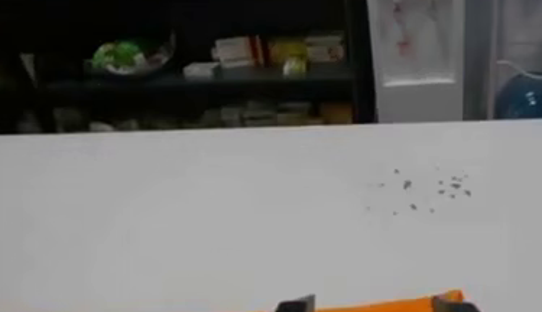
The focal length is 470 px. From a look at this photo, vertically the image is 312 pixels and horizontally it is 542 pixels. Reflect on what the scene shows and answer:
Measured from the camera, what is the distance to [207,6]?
6.797ft

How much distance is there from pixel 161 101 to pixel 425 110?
49.11 inches

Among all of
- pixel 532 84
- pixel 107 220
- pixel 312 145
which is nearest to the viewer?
pixel 107 220

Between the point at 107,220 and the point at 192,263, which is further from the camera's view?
the point at 107,220

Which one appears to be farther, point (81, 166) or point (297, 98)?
point (297, 98)

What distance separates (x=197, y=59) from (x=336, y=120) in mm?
677

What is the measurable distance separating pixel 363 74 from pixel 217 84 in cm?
56.3

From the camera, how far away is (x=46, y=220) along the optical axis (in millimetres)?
622

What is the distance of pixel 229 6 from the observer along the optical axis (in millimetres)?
2041

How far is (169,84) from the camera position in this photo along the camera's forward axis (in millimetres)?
1983

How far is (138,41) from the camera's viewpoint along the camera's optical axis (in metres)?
2.213

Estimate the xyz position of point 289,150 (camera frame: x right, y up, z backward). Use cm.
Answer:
(2.7, 0.6, -64.7)

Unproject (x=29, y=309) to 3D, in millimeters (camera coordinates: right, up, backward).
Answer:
(-229, -149, -486)

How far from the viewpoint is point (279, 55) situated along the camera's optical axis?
1964 millimetres

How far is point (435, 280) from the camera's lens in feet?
1.291

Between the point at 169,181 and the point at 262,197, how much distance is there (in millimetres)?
143

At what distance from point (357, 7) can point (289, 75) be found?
0.372 m

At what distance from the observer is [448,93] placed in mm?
1558

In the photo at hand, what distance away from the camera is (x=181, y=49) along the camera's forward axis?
221.4cm

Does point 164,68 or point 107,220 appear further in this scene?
point 164,68

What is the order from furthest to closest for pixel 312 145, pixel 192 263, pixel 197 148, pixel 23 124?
1. pixel 23 124
2. pixel 197 148
3. pixel 312 145
4. pixel 192 263

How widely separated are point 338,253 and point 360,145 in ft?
0.678

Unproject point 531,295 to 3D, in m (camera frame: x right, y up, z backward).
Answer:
(0.215, -0.115, -0.356)
